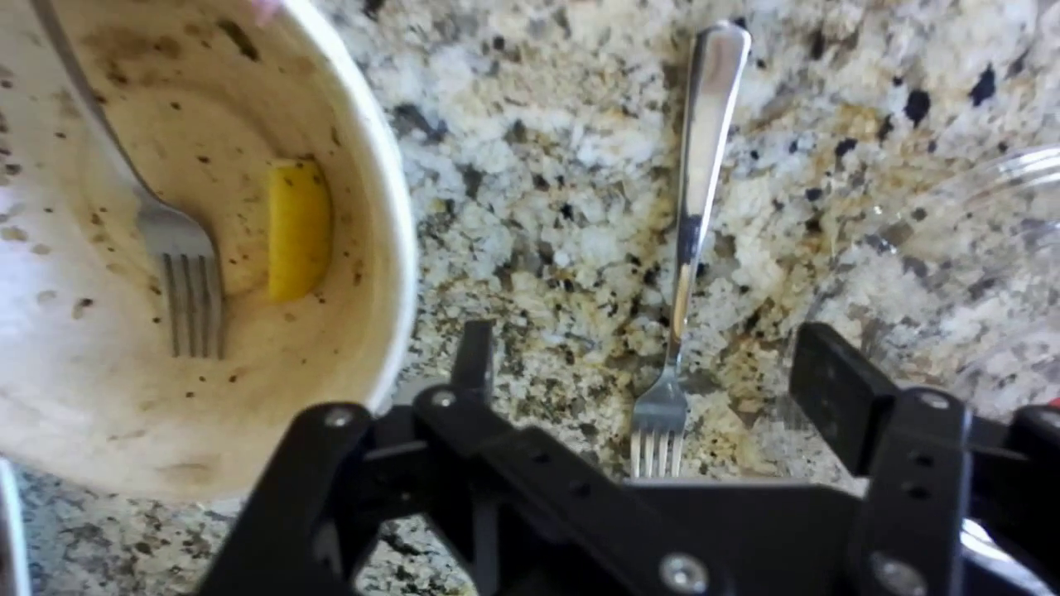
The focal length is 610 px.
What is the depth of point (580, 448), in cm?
28.7
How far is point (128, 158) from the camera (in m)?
0.238
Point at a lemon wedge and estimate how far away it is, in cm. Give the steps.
Location: (297, 233)
Endpoints: (300, 159), (300, 298)
Span in pixels = 298 - 159 = 139 px
Real span ≈ 5.6 cm
Distance = focal length × real span / span in pixels = 610 × 5.6 / 139 = 24.6 cm
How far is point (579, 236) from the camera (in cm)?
24.7
